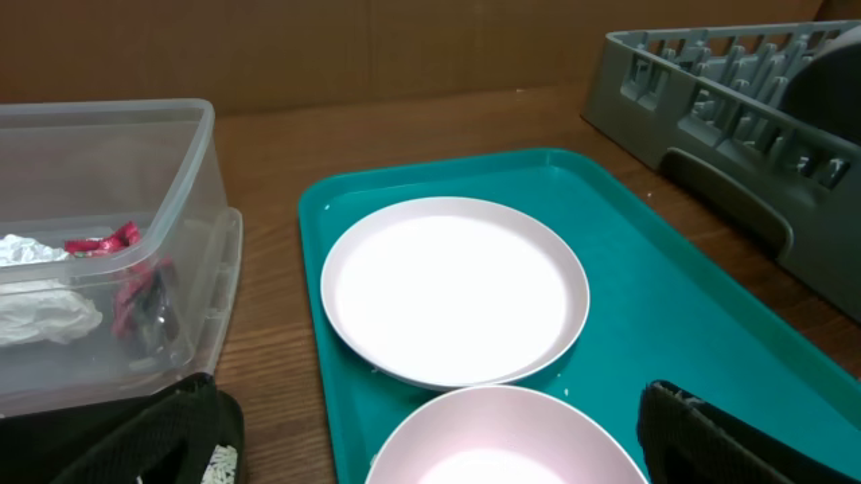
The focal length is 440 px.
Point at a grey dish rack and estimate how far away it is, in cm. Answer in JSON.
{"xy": [689, 85], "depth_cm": 43.3}
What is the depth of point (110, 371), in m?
0.24
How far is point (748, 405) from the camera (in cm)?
26.0
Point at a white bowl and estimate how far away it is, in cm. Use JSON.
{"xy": [494, 434], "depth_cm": 21.4}
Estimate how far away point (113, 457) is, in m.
0.06
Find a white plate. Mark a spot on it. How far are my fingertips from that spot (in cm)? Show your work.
Where the fingertips would meet: pixel (427, 397), depth ≈ 9.5 cm
White plate: pixel (455, 288), depth ≈ 32.1 cm
Ahead = object depth − fingertip depth = 32.1 − 9.5 = 22.6 cm
Right of the fingertips ≈ 1.8 cm
Down from the fingertips ≈ -0.1 cm
Distance = √(ahead² + right² + down²) = √(22.6² + 1.8² + (-0.1)²) = 22.7 cm
